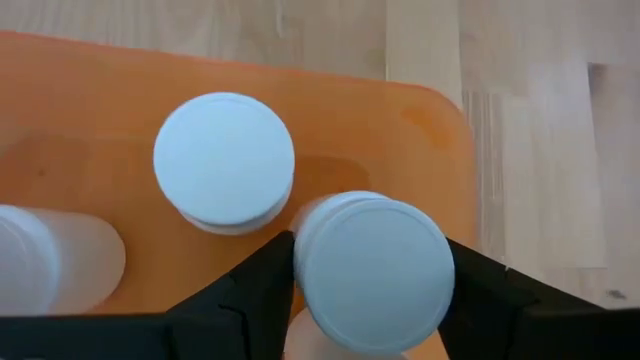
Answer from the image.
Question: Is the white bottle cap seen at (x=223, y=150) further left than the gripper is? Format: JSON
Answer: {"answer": true}

